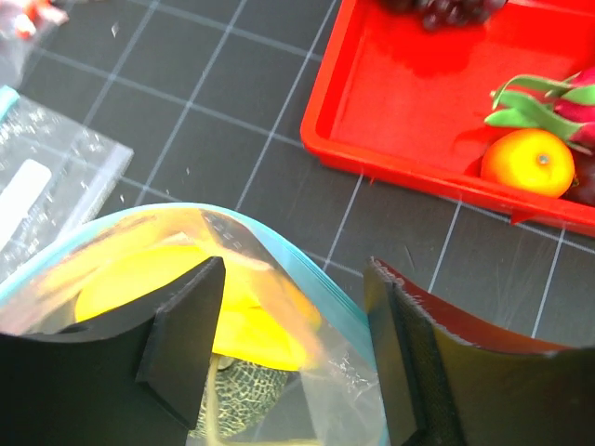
Input: Which has the larger distance to the camera, point (385, 143) or point (257, 410)?
Output: Point (385, 143).
Input: What's the range from the camera to the netted green melon near (246, 395) (centimeters)? Round it.
Output: 33 cm.
Input: What's the z-distance of point (483, 171) from the camera (centimeters)? Round it.
Output: 35 cm.
